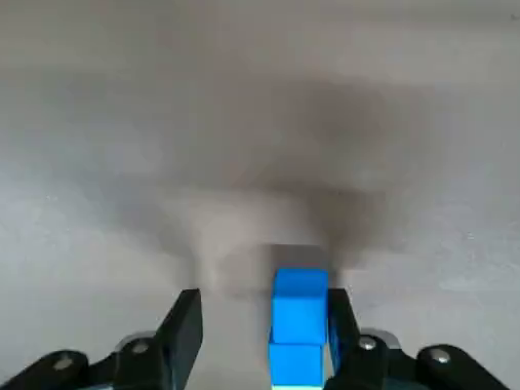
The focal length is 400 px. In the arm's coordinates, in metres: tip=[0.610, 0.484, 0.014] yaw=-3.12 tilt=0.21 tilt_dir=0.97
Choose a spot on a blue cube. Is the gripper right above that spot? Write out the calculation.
Blue cube: pixel (300, 311)
Where the gripper would land: (269, 295)
Error right in the picture ~ 0.014 m
Error up in the picture ~ 0.010 m (as if seen from straight overhead; perspective puts the point's pixel below the landing spot)
Picture right, in the arm's axes = (cos(yaw), sin(yaw)) = (cos(-3.12), sin(-3.12)) = (-1.000, -0.022)
Picture up, in the arm's axes = (-sin(yaw), cos(yaw)) = (0.022, -1.000)
Move = error right * picture right + error up * picture up = 0.014 * (-1.000, -0.022) + 0.010 * (0.022, -1.000) = (-0.014, -0.010) m
Target = tip + move = (0.610, 0.484) + (-0.014, -0.010) = (0.596, 0.474) m
Length of the move = sqrt((-0.014)**2 + (-0.010)**2) = 0.017 m
Lined up (within 0.02 m)? 0.017 < 0.02, so yes
